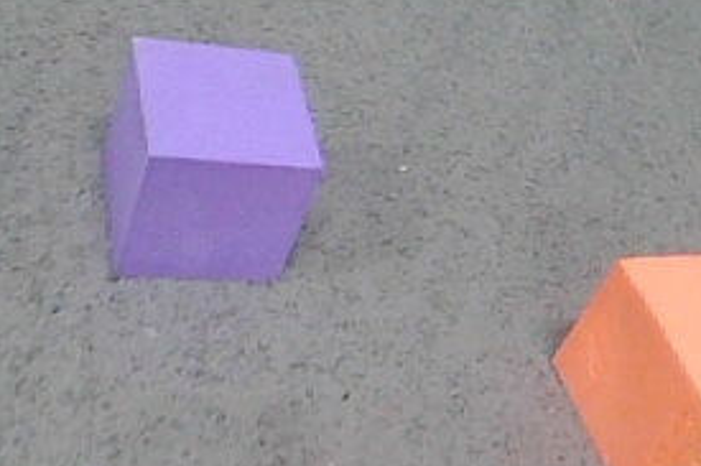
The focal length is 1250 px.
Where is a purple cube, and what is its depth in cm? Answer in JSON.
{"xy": [212, 136], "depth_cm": 41.4}
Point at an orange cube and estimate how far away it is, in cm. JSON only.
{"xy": [694, 375], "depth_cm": 40.2}
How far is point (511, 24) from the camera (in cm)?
63.7
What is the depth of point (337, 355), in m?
0.440
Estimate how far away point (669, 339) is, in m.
0.410
